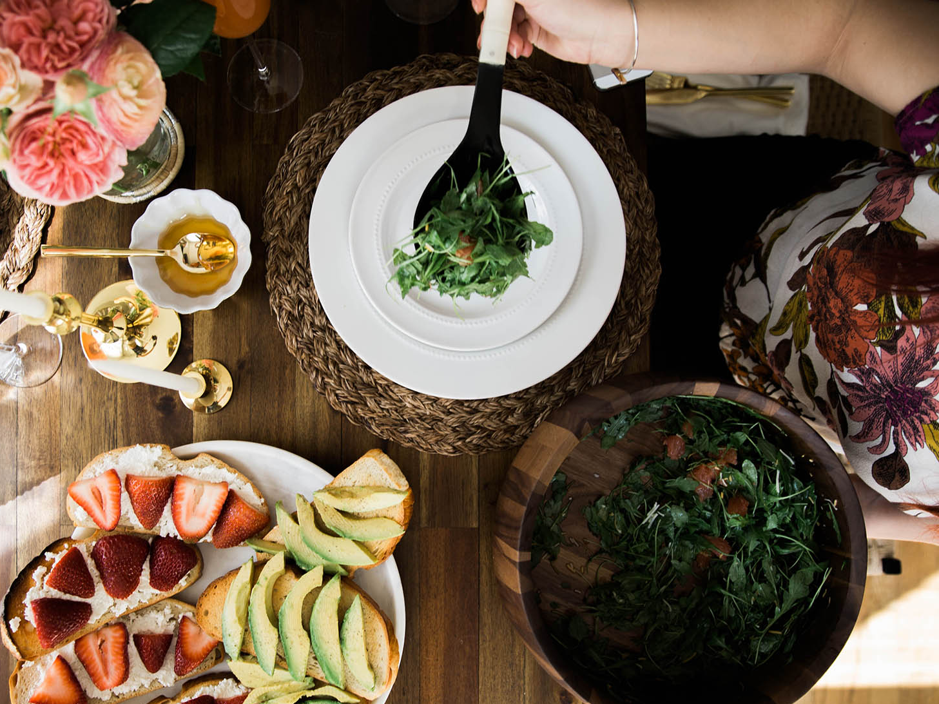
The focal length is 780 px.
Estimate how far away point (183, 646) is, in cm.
70.8
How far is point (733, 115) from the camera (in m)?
0.930
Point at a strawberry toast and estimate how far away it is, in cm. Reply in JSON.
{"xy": [111, 666], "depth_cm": 69.9}
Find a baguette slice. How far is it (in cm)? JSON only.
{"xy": [93, 703], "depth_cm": 70.1}
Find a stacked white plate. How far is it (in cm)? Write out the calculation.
Position in the image: (475, 323)
Endpoints: (311, 216), (620, 283)
Apparent span = sqrt((620 - 311)^2 + (283 - 216)^2) = 316 px
Actual span: about 26.9 cm
Distance = focal length * actual span / apparent span = 780 * 26.9 / 316 = 66.4 cm
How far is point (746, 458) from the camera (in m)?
0.666
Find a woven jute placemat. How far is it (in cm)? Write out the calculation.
Position in the image: (361, 378)
Endpoints: (263, 211), (636, 340)
Apparent span = sqrt((636 - 263)^2 + (340 - 211)^2) = 395 px
Actual span: about 35.6 cm
Distance = focal length * actual span / apparent span = 780 * 35.6 / 395 = 70.3 cm
